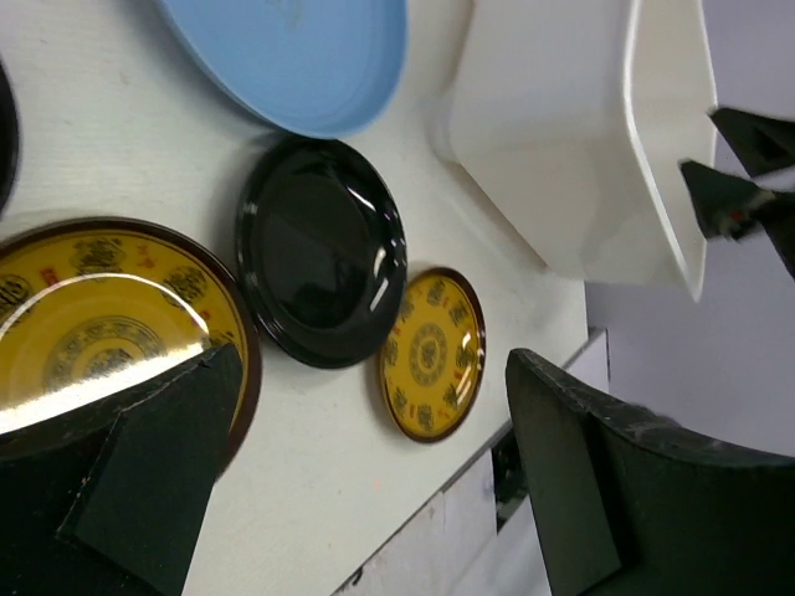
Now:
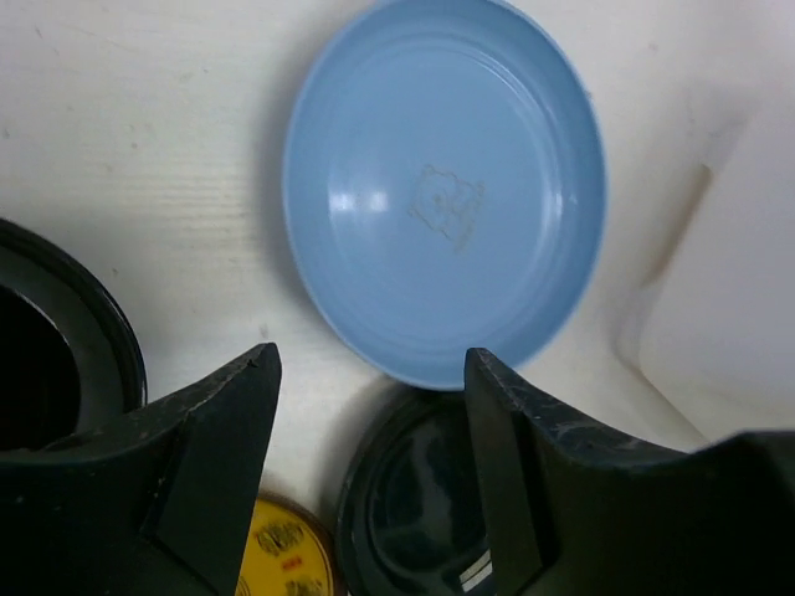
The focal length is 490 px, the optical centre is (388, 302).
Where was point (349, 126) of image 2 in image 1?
out of view
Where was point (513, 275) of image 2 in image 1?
[342, 62]
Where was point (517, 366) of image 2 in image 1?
[362, 127]
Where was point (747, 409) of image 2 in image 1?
[530, 146]
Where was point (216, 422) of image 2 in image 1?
on the gripper
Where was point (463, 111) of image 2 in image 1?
out of view
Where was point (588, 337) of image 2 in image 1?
[409, 131]
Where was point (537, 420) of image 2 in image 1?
on the gripper
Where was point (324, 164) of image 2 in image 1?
out of view
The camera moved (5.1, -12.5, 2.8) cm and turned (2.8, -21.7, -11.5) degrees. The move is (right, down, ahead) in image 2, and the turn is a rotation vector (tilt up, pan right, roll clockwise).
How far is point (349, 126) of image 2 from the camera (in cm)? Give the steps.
In image 1: out of view, so can't triangulate
Depth by eye ≈ 24.2 cm
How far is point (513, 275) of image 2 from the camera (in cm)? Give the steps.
In image 1: (342, 62)
Lens distortion: small
Corrected for the turn = (342, 62) rotated by (-2.8, 21.7, 11.5) degrees = (579, 93)
Parallax in y = 93 − 275 = -182 px
Pixels from centre = 93 − 302 = -209 px
Depth = (focal length × move down − pixels from centre × move ahead) / parallax = (490 × (-12.5) − (-209) × 2.8) / (-182) = (-6125 − (-585.2)) / (-182) = -5539.8 / (-182) = 30.4 cm
